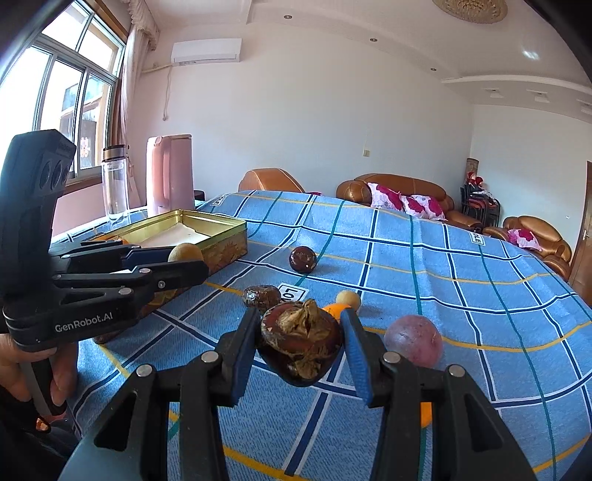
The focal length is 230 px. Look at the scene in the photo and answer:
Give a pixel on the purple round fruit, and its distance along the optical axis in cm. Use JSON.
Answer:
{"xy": [413, 341], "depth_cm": 14.3}

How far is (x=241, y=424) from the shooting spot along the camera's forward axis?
114mm

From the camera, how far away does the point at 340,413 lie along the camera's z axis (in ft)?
0.416

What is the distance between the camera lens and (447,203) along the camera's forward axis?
114.29 inches

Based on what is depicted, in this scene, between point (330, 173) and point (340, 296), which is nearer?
point (340, 296)

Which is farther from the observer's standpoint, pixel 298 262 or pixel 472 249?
pixel 472 249

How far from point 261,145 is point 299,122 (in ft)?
1.740

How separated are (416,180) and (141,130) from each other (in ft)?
11.932

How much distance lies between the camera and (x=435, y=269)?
33.2 centimetres

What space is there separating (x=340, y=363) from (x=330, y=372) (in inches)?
0.52

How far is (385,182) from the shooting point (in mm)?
2681

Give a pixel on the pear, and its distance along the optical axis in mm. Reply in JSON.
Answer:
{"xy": [185, 254], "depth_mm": 149}

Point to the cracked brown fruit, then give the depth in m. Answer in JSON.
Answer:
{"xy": [300, 344], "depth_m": 0.095}

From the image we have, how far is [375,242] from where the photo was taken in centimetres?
40.5

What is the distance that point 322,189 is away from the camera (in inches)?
108.41

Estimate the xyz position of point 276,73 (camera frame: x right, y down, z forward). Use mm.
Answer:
(-256, -2100, 2012)

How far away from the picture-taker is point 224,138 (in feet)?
7.230

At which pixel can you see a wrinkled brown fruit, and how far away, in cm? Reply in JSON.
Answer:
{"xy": [262, 297], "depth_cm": 21.8}

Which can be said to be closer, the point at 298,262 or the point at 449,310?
the point at 449,310

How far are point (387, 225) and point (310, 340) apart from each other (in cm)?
37.4

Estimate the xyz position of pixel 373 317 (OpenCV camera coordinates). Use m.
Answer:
(0.081, 0.068, 0.231)
